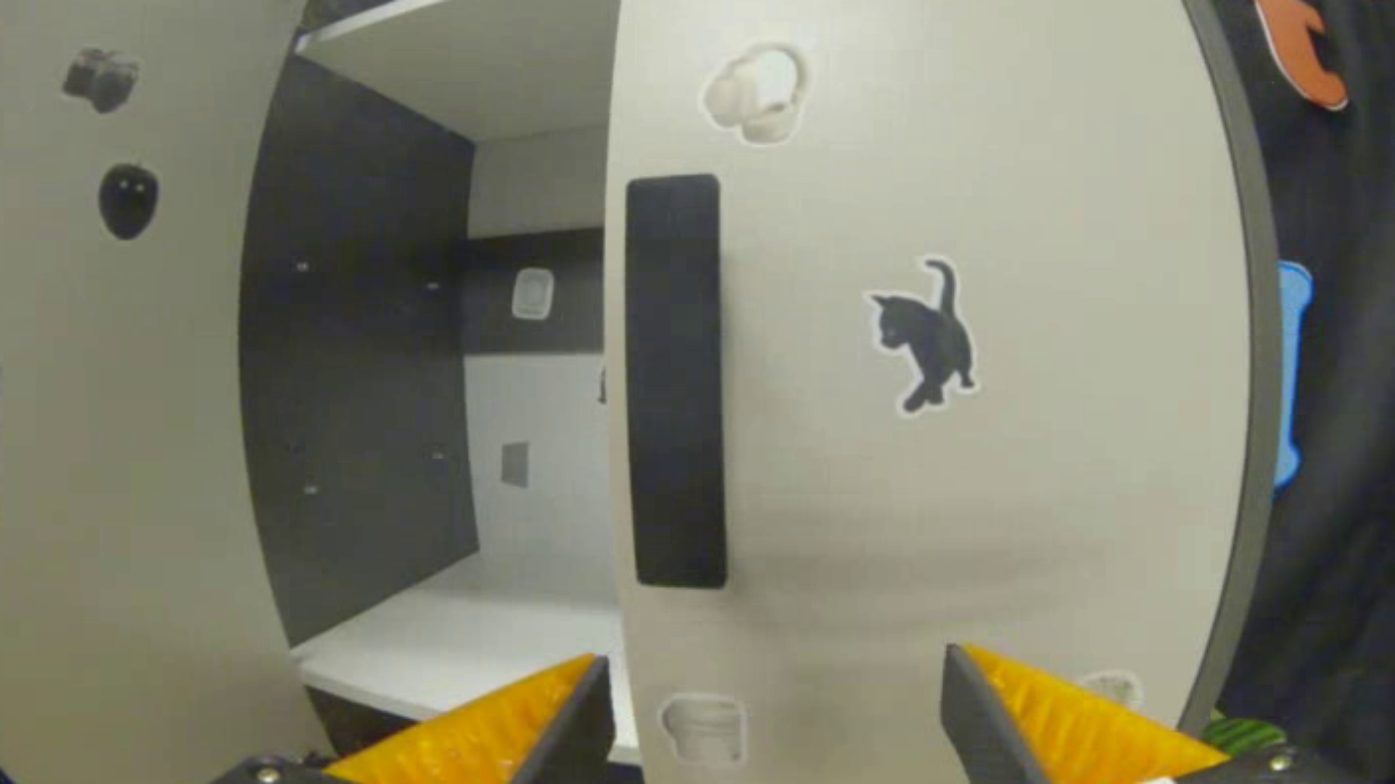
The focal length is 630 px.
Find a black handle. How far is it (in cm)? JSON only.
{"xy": [675, 380], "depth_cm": 18.7}
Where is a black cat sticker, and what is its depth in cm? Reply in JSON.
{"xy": [925, 334], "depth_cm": 21.1}
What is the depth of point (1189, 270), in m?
0.198
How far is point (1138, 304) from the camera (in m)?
0.202
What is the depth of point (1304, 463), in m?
0.545
